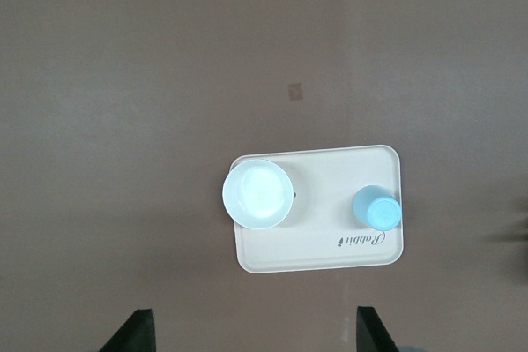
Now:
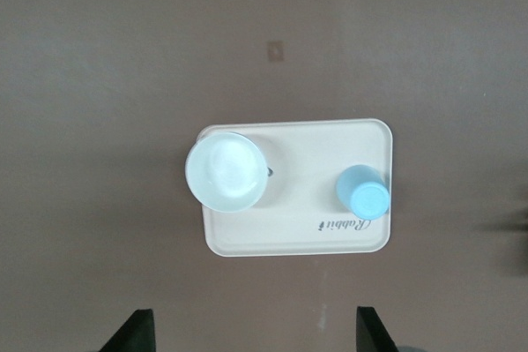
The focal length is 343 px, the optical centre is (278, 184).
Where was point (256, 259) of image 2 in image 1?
[283, 275]
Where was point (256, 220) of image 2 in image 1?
[282, 239]
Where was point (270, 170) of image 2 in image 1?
[294, 193]
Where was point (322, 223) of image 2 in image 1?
[341, 239]
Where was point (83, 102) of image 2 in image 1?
[131, 139]
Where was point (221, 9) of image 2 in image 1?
[250, 59]
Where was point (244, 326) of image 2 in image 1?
[272, 341]
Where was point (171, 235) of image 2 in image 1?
[205, 255]
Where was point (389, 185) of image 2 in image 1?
[399, 202]
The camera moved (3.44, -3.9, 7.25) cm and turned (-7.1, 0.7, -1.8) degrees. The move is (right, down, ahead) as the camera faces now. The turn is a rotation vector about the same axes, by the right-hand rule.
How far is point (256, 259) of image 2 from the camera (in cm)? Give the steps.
In image 1: (283, 275)
Lens distortion: small
With the camera's turn undone = (283, 275) rotated by (7.1, -0.7, 1.8) degrees = (277, 231)
Parallax in y = 231 − 259 = -28 px
Pixels from centre = 231 − 184 = 47 px
Depth = (focal length × move down − pixels from centre × move ahead) ÷ parallax = (343 × (-3.9) − 47 × 7.25) ÷ (-28) = (-1337.7 − 340.75) ÷ (-28) = -1678.45 ÷ (-28) = 59.9 cm
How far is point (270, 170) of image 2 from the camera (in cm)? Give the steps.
In image 1: (294, 193)
Lens distortion: small
With the camera's turn undone = (294, 193) rotated by (7.1, -0.7, 1.8) degrees = (290, 151)
Parallax in x = 290 − 270 = 20 px
Pixels from centre = 290 − 278 = 12 px
Depth = (focal length × move right − pixels from centre × move ahead) ÷ parallax = (343 × 3.44 − 12 × 7.25) ÷ 20 = (1179.92 − 87) ÷ 20 = 1092.92 ÷ 20 = 54.6 cm
